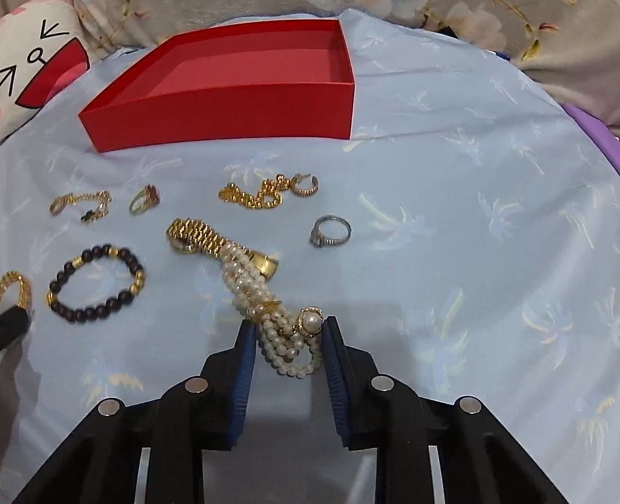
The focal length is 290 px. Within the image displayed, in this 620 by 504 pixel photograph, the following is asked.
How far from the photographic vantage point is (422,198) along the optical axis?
0.594 ft

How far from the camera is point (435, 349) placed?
0.123 meters

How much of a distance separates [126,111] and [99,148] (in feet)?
0.199

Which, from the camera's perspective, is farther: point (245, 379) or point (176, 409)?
point (245, 379)

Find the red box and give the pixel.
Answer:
(222,80)

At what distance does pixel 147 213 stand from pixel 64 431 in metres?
0.145

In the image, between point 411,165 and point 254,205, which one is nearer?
point 254,205

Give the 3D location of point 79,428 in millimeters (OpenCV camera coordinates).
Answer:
(-59, 46, 48)

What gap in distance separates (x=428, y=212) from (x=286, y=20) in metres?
0.336

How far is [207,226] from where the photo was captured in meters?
0.151

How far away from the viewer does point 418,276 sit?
0.147 metres

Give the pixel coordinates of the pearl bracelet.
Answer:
(274,318)

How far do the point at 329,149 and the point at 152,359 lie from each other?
0.178 m

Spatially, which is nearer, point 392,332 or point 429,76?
point 392,332

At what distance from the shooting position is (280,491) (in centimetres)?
8.6

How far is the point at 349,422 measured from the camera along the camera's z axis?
0.068 metres

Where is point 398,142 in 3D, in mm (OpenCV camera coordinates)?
(70, -86, 214)

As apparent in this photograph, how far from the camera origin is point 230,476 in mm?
89

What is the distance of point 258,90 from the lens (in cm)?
18.2
